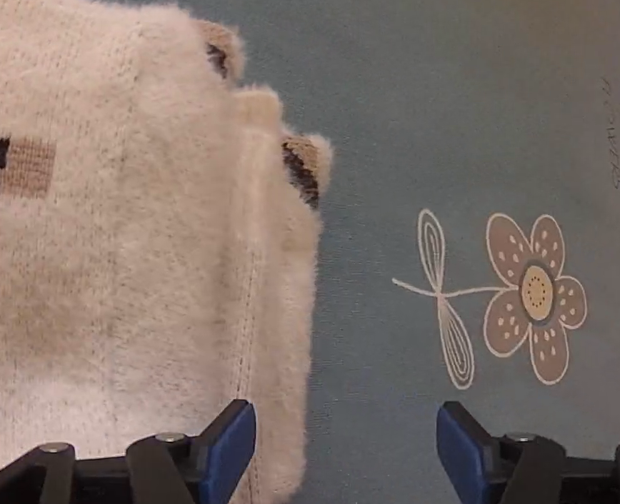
[request] Say the depth of the spot at pixel (499,417). Round it.
[reply] 37cm
[request] Say the depth of the spot at pixel (401,48). Round it.
[reply] 34cm
[request] Say the depth of the spot at pixel (278,371). Round it.
[reply] 23cm
[request] Say the depth of the spot at pixel (488,294). Round it.
[reply] 38cm
[request] Say the depth of the spot at pixel (285,221). Round it.
[reply] 24cm
